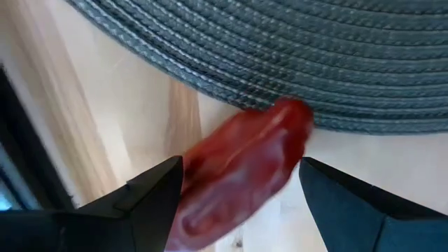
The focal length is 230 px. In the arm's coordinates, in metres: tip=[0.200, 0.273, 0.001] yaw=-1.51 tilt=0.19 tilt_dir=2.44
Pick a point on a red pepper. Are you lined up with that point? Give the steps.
Red pepper: pixel (240, 163)
Going straight down, the gripper lands at: (246, 167)
Error right in the picture ≈ -0.002 m
Error up in the picture ≈ 0.009 m
Picture right, in the arm's axes = (cos(yaw), sin(yaw)) = (cos(-1.51), sin(-1.51)) = (0.061, -0.998)
Picture up, in the arm's axes = (-sin(yaw), cos(yaw)) = (0.998, 0.061)
Move = error right × picture right + error up × picture up = -0.002 × (0.061, -0.998) + 0.009 × (0.998, 0.061) = (0.009, 0.003) m
New position = tip + move = (0.200, 0.273) + (0.009, 0.003) = (0.209, 0.276) m
Length of the move = √(0.009² + 0.003²) = 0.009 m
Lined up (within 0.02 m)? 0.009 < 0.02, so yes
